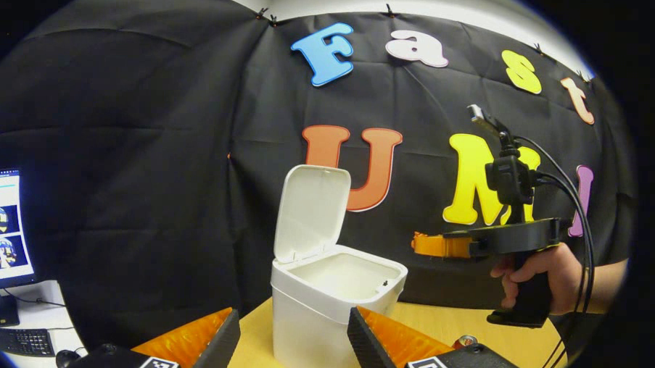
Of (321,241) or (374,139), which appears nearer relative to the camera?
(321,241)

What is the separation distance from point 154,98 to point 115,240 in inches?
20.47

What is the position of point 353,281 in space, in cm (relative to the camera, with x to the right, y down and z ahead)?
(6.3, 24.3, 47.2)

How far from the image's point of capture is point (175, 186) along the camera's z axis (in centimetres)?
62.3

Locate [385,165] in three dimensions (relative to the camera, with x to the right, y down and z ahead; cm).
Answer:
(17.5, -6.6, 68.3)

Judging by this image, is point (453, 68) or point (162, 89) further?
point (453, 68)

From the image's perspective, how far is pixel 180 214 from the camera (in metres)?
0.638

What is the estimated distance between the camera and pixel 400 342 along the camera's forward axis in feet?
0.280

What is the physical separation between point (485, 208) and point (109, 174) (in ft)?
3.658

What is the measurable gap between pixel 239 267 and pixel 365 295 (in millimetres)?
557

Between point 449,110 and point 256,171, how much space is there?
2.221 ft

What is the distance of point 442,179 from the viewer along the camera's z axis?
24.91 inches

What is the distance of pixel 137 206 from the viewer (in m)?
0.525

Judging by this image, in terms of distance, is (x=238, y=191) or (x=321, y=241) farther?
(x=238, y=191)

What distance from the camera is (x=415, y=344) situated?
0.081m

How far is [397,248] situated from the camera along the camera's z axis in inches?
25.93

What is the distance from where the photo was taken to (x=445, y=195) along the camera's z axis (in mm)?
627

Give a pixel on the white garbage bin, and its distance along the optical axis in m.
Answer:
[331, 312], 0.265 m
